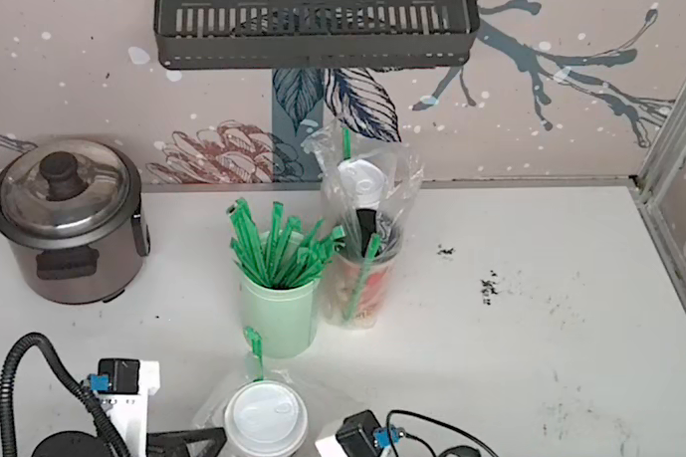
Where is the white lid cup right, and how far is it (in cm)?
(365, 179), 99.6 cm
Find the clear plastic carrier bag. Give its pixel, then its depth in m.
(369, 182), 0.992 m
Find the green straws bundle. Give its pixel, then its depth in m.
(284, 255), 0.980 m
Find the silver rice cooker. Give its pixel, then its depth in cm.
(74, 222), 93.9 cm
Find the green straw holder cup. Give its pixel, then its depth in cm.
(289, 314), 96.4 cm
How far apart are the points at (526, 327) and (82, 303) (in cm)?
65.4
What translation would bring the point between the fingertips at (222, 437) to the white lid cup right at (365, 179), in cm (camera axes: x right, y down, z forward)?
17.9, -27.9, 29.0
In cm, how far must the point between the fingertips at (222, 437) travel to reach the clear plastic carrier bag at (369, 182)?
43.7
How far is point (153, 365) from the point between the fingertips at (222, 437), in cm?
11.5
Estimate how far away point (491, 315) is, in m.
1.078
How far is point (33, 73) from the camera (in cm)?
111.0
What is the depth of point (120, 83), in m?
1.134
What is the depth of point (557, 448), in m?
0.939
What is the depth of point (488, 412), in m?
0.963
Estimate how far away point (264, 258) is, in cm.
97.1
